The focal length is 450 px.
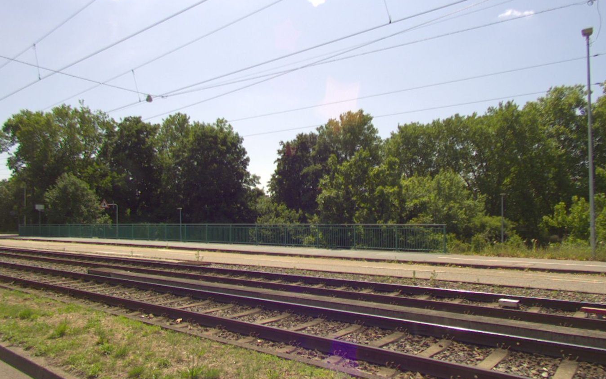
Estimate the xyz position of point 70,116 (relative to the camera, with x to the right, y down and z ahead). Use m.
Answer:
(-30.70, -9.24, 58.81)

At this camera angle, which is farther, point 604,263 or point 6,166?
point 6,166

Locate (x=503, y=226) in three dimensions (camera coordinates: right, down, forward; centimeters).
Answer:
(1934, 351, 4406)

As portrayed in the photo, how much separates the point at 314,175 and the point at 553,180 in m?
35.2

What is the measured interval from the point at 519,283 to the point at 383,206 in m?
16.1

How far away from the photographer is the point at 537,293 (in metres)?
8.91

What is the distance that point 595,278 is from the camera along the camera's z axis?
1251 centimetres

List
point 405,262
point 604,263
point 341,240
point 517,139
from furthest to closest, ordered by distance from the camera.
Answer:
point 517,139 > point 341,240 > point 405,262 > point 604,263

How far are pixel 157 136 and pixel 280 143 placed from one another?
1790cm

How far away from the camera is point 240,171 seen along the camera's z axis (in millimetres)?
58105

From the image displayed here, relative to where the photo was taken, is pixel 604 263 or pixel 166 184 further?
pixel 166 184

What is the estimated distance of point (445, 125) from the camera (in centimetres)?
6796

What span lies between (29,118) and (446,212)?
1965 inches

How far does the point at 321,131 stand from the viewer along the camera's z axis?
229 ft

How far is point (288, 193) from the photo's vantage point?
66.2 metres

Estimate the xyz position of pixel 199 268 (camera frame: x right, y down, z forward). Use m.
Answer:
(-3.26, 2.40, 13.83)

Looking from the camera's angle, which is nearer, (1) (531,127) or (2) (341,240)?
(2) (341,240)

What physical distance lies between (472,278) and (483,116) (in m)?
63.3

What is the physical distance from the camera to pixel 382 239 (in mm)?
24394

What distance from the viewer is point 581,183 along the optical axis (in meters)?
65.1

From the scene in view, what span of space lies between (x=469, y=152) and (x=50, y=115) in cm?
5660

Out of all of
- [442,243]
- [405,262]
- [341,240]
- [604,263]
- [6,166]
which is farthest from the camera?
[6,166]

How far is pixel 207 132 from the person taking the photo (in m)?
58.0
